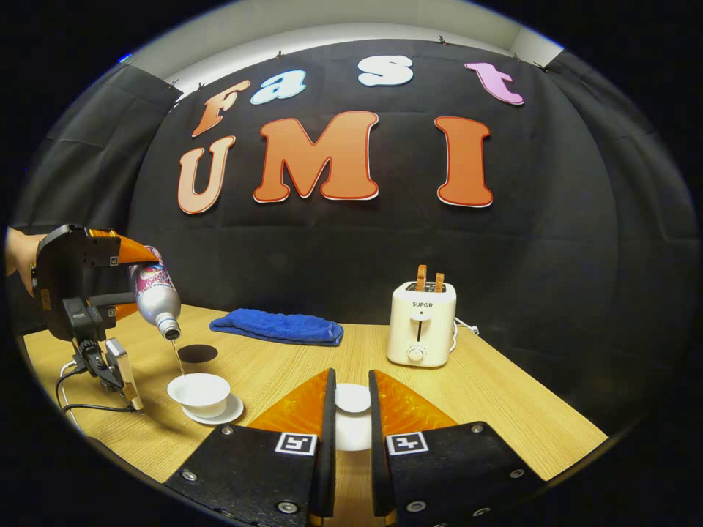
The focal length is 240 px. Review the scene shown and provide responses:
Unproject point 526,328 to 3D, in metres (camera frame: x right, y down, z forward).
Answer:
(0.507, 0.208, 0.514)

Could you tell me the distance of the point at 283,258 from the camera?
64.5cm

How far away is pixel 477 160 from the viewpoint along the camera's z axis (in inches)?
19.11

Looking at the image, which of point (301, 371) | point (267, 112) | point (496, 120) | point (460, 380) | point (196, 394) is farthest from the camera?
point (267, 112)

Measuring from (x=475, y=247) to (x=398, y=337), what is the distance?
0.331 m

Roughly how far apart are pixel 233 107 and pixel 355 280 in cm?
90.8

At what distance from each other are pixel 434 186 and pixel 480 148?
189 mm

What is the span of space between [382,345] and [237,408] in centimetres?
36.9

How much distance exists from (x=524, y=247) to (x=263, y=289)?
75.4cm

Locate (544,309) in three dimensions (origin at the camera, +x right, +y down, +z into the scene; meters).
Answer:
(0.558, 0.144, 0.492)

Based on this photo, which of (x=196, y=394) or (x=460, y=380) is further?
(x=460, y=380)

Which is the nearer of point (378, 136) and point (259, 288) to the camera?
point (378, 136)

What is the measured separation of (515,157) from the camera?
0.456 metres

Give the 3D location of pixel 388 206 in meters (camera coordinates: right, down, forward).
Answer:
(0.093, -0.161, 0.565)

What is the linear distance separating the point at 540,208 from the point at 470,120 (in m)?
0.335

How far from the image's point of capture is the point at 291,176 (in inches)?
23.91

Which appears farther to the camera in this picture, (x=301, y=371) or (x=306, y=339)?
(x=306, y=339)

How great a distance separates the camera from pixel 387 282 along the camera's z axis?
0.605 m

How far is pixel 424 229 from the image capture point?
1.828ft

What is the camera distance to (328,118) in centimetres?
56.9

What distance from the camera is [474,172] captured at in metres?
0.493

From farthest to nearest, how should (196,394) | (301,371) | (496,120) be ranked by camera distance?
(496,120), (301,371), (196,394)

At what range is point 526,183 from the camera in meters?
0.460
